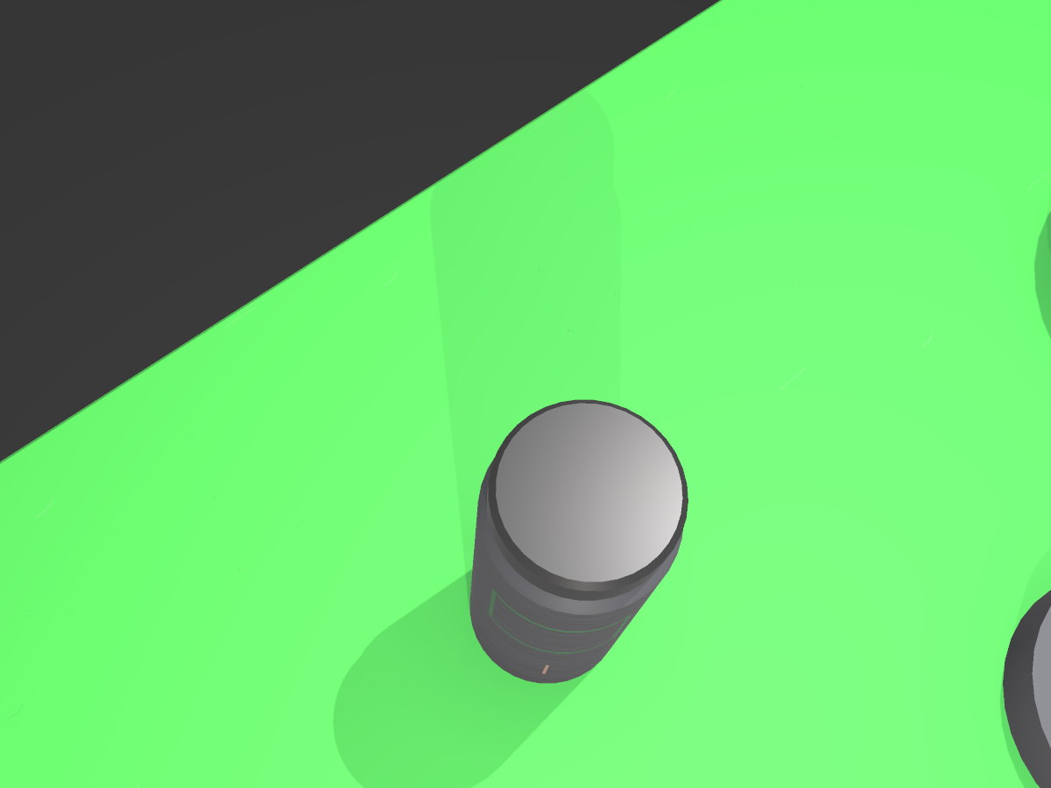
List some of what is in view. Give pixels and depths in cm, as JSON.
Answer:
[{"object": "jar", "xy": [572, 537], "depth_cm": 29.1}]

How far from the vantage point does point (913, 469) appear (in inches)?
18.49

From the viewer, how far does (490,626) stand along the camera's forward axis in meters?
0.373

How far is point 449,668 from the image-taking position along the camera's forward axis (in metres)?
0.424

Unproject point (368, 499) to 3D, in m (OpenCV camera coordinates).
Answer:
(-0.065, 0.043, 0.448)

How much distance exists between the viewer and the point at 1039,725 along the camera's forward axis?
0.407 metres

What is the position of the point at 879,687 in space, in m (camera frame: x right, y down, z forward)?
(0.140, 0.116, 0.431)

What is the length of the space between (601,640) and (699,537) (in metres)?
0.114

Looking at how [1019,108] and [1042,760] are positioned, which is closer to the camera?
[1042,760]

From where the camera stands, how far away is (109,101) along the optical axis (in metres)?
1.630

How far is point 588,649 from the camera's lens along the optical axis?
35.8 cm

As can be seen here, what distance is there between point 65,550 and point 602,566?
24.9cm

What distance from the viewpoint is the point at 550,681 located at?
41.4 cm

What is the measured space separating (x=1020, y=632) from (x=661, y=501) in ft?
0.733

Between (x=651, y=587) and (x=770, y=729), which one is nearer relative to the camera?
(x=651, y=587)

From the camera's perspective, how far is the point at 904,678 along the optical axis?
43.3 cm

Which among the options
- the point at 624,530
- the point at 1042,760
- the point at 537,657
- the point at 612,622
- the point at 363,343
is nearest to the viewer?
the point at 624,530

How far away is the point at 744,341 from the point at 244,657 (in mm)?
251
